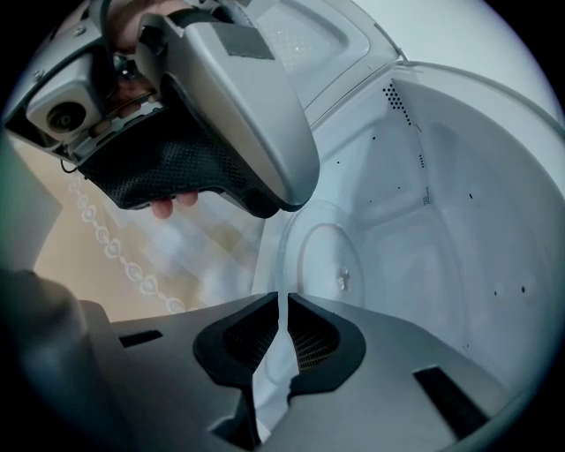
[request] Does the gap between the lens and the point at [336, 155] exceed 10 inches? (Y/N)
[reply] N.
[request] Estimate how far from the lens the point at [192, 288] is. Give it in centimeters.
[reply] 10.7 centimeters.
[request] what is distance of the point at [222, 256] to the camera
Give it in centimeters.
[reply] 13.5 centimeters.
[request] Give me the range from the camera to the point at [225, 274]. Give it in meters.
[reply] 0.130 meters.
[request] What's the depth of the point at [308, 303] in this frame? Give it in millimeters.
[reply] 68 millimeters.
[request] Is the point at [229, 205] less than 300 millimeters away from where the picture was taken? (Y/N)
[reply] Y.
